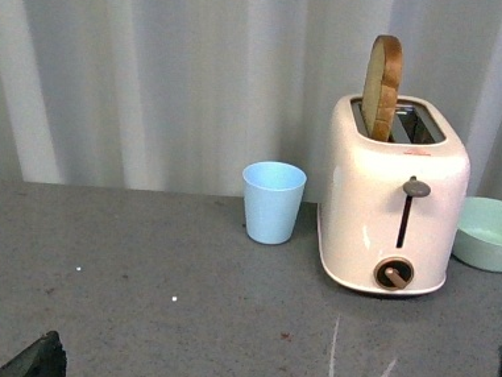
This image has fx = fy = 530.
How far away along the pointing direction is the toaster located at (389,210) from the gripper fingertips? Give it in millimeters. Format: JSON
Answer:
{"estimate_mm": 374}
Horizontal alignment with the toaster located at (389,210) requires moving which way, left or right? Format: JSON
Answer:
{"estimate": "right"}
